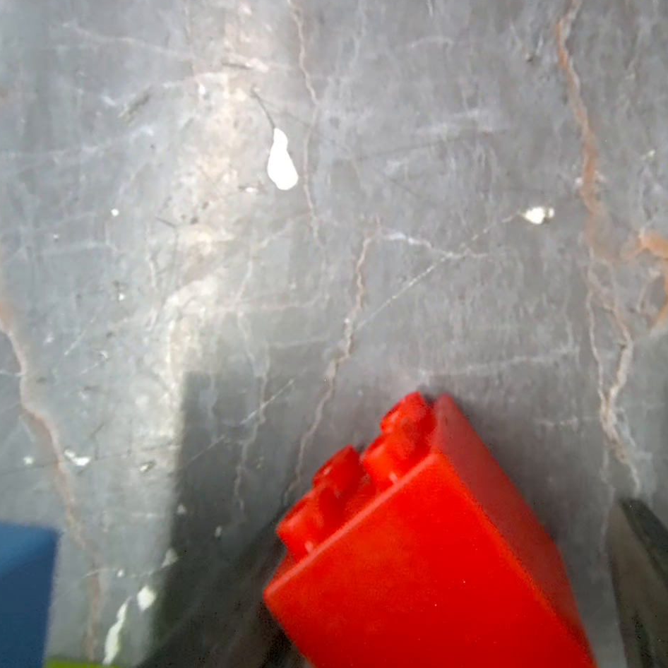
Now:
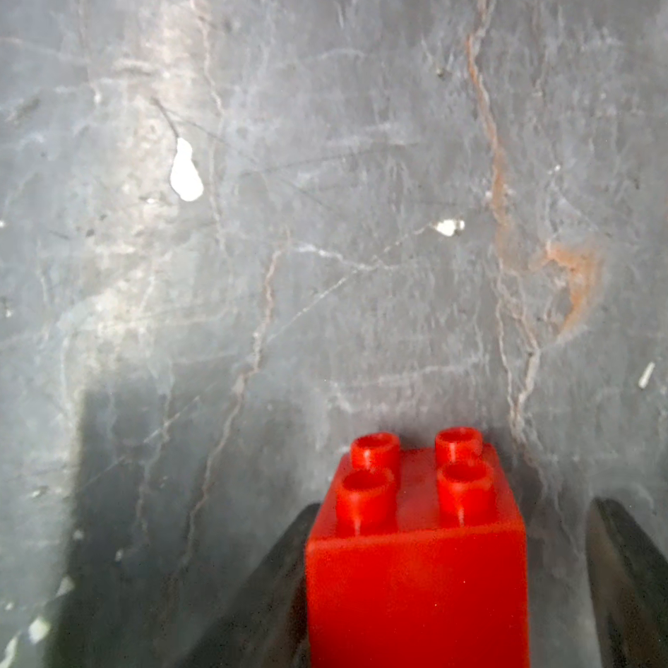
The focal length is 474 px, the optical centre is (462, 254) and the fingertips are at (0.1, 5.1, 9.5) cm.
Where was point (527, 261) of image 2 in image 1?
[619, 250]
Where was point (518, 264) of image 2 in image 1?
[610, 253]
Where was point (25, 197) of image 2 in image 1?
[136, 187]
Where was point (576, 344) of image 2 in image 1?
out of view
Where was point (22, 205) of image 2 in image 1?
[133, 195]
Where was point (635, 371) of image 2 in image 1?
out of view
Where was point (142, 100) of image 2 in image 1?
[241, 93]
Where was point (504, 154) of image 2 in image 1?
[595, 139]
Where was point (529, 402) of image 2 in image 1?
[621, 396]
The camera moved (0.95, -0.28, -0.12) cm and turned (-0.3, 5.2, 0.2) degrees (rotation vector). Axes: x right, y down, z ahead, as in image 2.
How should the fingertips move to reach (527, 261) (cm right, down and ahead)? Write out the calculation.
Same point in image 1: (619, 250)
Lens distortion: small
With the camera's turn undone = (619, 250) rotated by (0.3, -5.2, -0.2) degrees = (573, 247)
Parallax in x = 573 − 527 = 46 px
Pixels from centre = 573 − 462 = 111 px
Depth = (focal length × move right − pixels from centre × move ahead) ÷ parallax = (474 × 0.95 − 111 × (-0.12)) ÷ 46 = (450.3 − (-13.32)) ÷ 46 = 463.62 ÷ 46 = 10.1 cm
Right of the camera = (x − centre x) × depth ÷ focal length = (527 − 462) × 10.1 ÷ 474 = 1.4 cm
Down from the camera = (y − centre y) × depth ÷ focal length = (261 − 254) × 10.1 ÷ 474 = 0.1 cm
Offset = (right, down, depth) − fingertips = (1.4, 0.1, 10.1) − (0.1, 5.1, 9.5) = (1.3, -5.0, 0.6) cm
Would the fingertips close on that exact spot? no
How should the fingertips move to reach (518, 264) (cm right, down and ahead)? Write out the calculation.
Same point in image 1: (610, 253)
Lens distortion: small
With the camera's turn undone = (610, 253) rotated by (0.3, -5.2, -0.2) degrees = (564, 250)
Parallax in x = 564 − 518 = 46 px
Pixels from centre = 564 − 462 = 102 px
Depth = (focal length × move right − pixels from centre × move ahead) ÷ parallax = (474 × 0.95 − 102 × (-0.12)) ÷ 46 = (450.3 − (-12.24)) ÷ 46 = 462.54 ÷ 46 = 10.1 cm
Right of the camera = (x − centre x) × depth ÷ focal length = (518 − 462) × 10.1 ÷ 474 = 1.2 cm
Down from the camera = (y − centre y) × depth ÷ focal length = (264 − 254) × 10.1 ÷ 474 = 0.2 cm
Offset = (right, down, depth) − fingertips = (1.2, 0.2, 10.1) − (0.1, 5.1, 9.5) = (1.1, -4.9, 0.6) cm
Would the fingertips close on that exact spot? no
